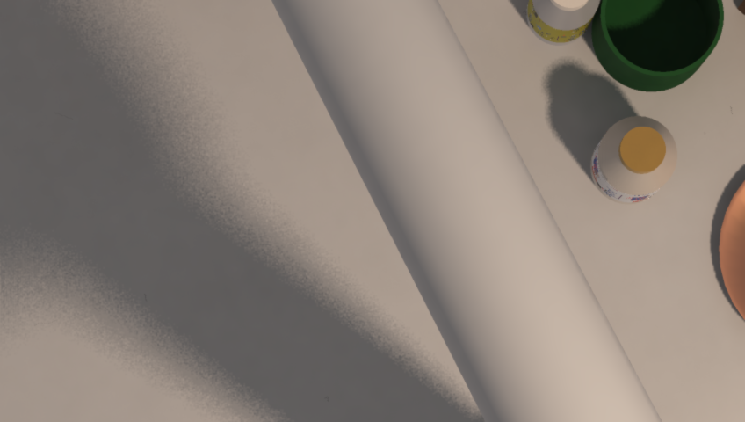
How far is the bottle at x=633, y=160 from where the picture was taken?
The depth is 6.6 ft.

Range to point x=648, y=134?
Estimated at 6.6 ft.

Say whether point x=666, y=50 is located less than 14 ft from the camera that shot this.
Yep

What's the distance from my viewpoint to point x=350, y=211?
It's about 6.9 ft away.

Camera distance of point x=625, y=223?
About 6.9 ft.

